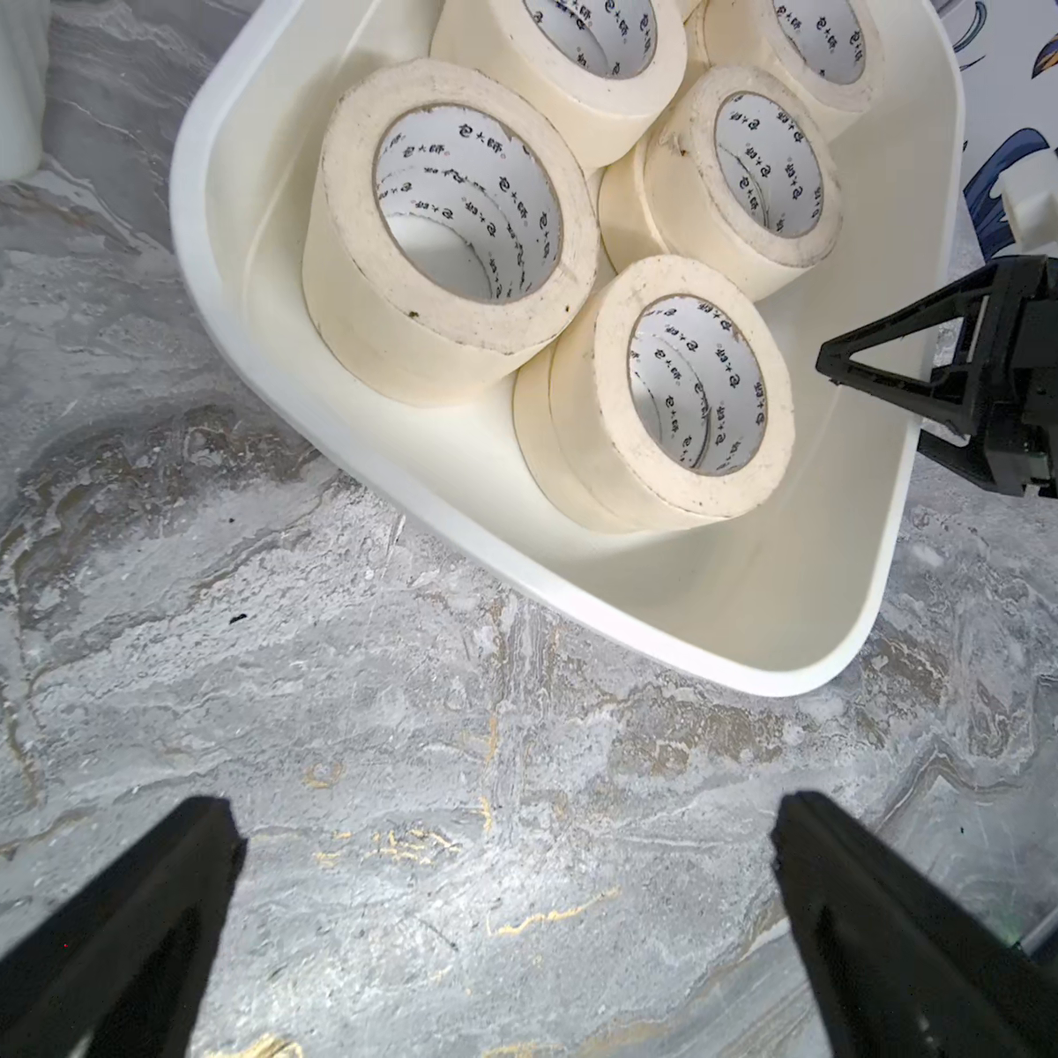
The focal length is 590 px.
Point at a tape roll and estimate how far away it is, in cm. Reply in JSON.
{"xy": [451, 214], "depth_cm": 26.8}
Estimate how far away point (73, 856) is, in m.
0.205
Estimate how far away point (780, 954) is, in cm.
31.3
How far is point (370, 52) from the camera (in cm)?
24.1
